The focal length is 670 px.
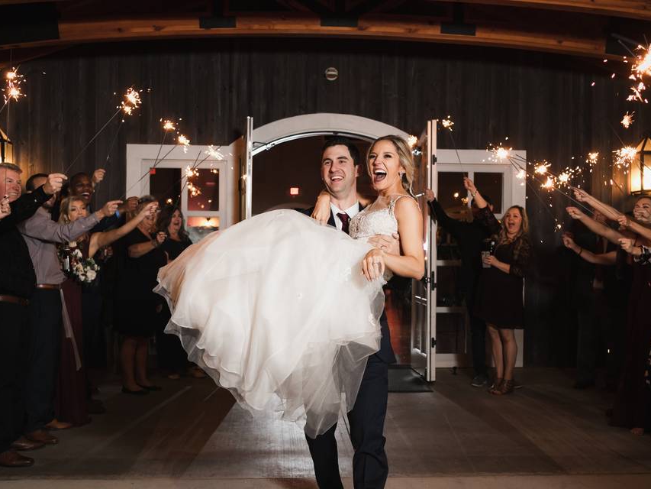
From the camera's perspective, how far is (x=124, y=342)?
223 inches

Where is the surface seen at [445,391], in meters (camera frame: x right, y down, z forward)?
(1.06, 1.30, 5.96)

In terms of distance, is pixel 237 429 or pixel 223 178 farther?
pixel 223 178

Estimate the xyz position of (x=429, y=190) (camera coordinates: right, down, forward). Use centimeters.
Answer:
(96, -50, 622)

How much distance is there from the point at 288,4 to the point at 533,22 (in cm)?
243

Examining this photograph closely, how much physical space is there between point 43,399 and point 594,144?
6.09 meters

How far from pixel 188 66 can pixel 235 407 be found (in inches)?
148

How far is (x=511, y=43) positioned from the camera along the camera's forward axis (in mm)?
6563

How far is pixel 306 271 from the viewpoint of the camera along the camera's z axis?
2512mm

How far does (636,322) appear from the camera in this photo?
4559 millimetres

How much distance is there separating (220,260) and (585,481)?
2.34 meters

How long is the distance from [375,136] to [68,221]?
3.48 meters

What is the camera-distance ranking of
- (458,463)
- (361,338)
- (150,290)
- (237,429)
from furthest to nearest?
(150,290) → (237,429) → (458,463) → (361,338)

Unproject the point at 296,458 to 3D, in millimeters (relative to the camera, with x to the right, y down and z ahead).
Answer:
(-171, 1259, 3957)

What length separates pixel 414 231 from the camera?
265 cm

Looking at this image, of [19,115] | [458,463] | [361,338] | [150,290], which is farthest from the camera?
[19,115]

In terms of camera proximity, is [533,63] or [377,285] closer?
[377,285]

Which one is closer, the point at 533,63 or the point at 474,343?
the point at 474,343

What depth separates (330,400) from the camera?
2.52 metres

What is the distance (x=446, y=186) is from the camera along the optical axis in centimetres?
745

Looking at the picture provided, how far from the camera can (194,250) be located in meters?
2.74

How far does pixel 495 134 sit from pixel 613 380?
289 cm

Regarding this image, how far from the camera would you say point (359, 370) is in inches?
101
